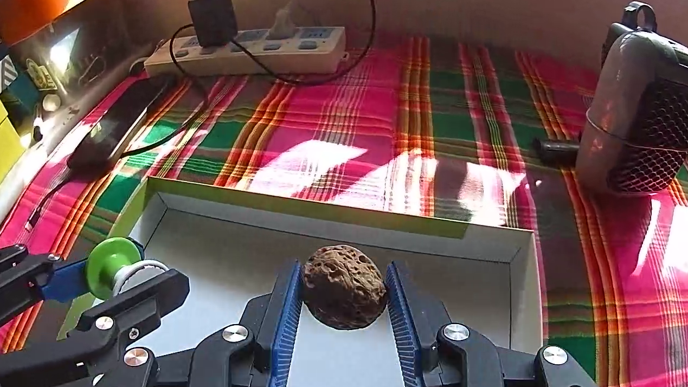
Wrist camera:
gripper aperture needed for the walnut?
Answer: Somewhere near 1.2 inches.
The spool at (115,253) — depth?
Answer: Its depth is about 5.0 inches.
